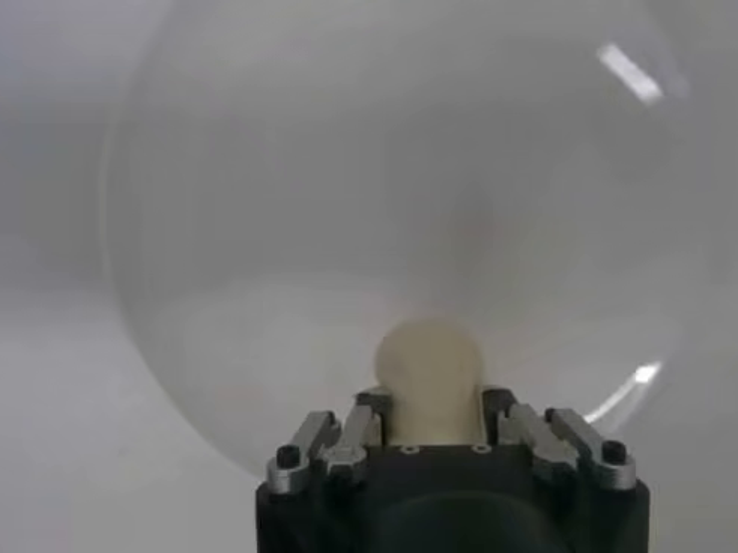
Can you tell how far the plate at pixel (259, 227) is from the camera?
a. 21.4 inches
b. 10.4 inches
b
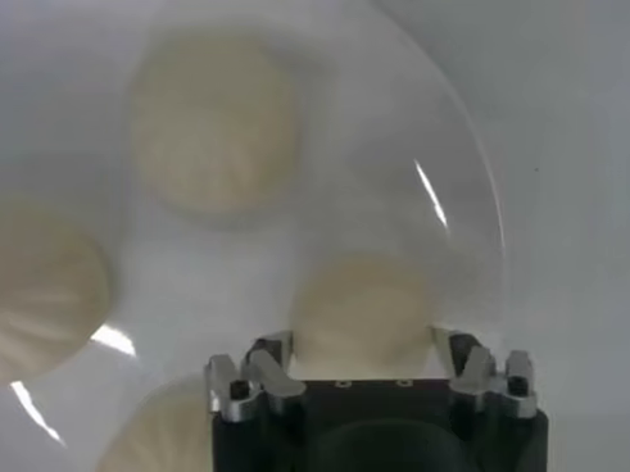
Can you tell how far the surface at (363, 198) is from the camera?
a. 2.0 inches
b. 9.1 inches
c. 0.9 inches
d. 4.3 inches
b
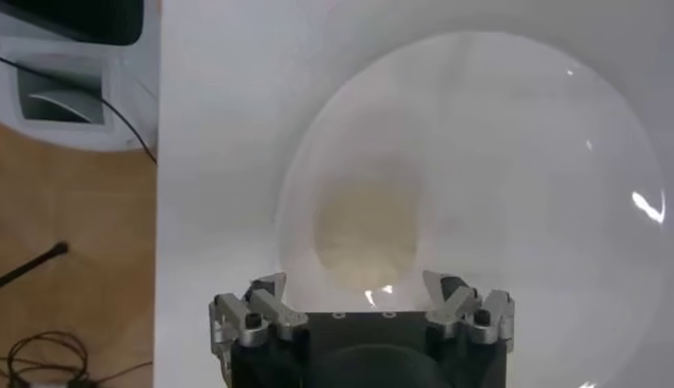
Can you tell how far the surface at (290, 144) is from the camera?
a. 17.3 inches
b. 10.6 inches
b
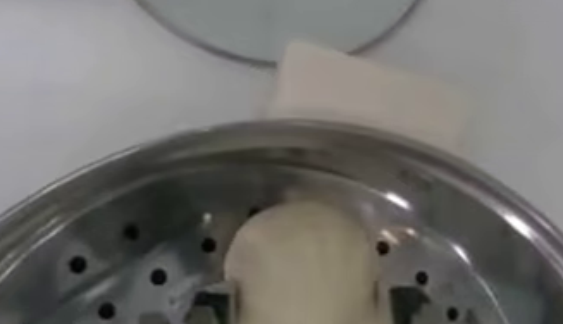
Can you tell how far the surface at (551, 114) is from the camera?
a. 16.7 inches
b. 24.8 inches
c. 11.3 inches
a
